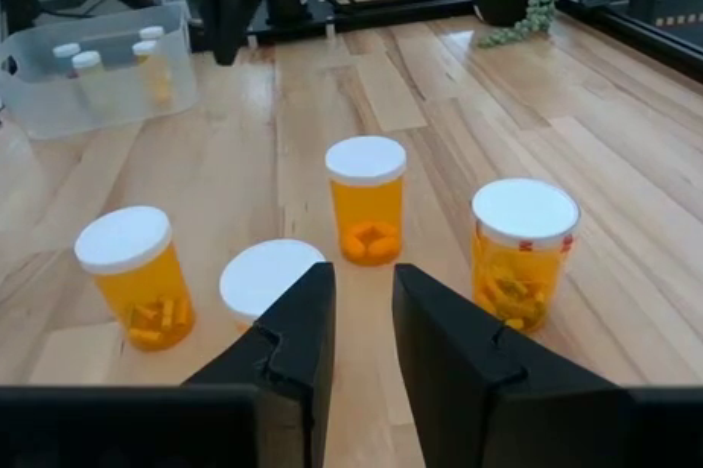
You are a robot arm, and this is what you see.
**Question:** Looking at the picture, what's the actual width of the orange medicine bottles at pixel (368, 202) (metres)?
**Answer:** 0.039

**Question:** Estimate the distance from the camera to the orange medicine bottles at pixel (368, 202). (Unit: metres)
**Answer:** 0.271

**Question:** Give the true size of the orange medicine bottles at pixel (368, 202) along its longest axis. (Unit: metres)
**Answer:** 0.077

